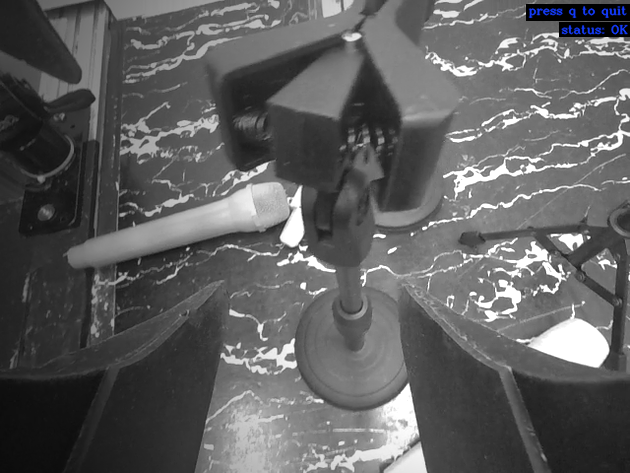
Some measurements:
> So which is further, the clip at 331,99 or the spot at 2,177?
The spot at 2,177.
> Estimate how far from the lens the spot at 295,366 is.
About 0.352 m.
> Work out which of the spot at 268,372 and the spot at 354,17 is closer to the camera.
The spot at 354,17.
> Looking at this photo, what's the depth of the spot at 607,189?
About 0.390 m.
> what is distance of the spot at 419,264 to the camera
About 0.378 m.
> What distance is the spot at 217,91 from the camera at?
About 0.076 m.
